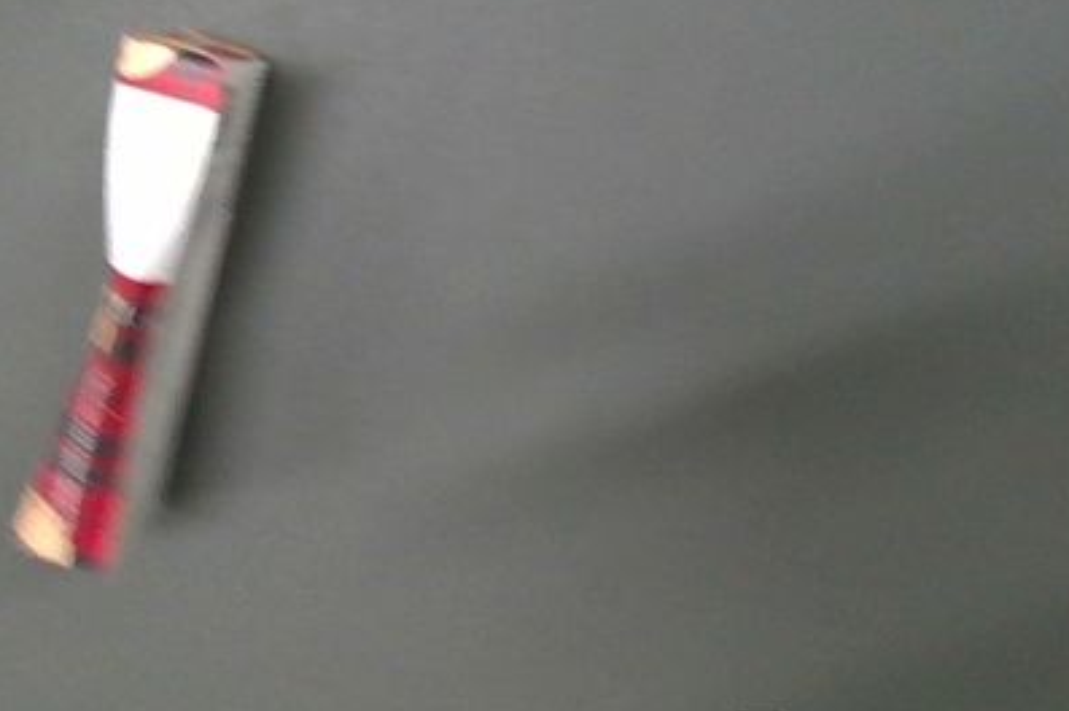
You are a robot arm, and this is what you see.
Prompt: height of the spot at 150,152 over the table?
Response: It's 0.074 m up.

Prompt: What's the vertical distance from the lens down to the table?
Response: The camera is at 0.496 m.

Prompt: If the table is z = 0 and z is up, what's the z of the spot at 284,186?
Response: Its height is 0.000 m.

